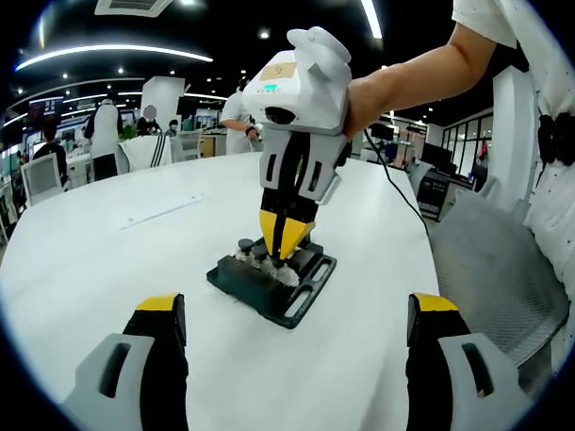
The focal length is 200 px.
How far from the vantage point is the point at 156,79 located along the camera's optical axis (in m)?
3.411

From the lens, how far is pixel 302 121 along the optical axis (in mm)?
143

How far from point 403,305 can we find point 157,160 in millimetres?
1205

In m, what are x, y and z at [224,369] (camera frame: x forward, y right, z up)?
(0.138, -0.060, -0.143)

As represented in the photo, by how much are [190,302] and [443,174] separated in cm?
317.5

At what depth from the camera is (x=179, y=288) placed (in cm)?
22.4

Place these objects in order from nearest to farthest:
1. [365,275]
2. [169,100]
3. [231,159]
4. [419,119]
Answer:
1. [365,275]
2. [231,159]
3. [169,100]
4. [419,119]

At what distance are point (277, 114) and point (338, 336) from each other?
222mm

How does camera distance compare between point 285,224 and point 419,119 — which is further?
point 419,119

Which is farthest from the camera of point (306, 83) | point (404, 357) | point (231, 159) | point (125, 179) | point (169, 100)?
point (169, 100)

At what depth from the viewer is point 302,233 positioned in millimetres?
183

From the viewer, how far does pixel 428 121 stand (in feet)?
15.653

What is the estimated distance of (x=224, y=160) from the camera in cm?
109.6

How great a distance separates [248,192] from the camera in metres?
0.601

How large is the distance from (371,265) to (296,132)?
0.252 meters

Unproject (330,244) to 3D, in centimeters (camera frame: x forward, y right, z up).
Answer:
(36.8, 8.1, -5.5)

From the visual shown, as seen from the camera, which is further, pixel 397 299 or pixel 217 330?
pixel 397 299

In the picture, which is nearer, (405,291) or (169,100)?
(405,291)

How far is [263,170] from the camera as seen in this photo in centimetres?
19.7

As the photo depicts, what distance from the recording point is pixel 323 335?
0.187 meters

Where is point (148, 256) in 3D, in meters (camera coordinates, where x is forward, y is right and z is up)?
(0.268, -0.231, -0.068)

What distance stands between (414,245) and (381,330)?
0.268 m

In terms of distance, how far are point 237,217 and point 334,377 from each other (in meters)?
0.371
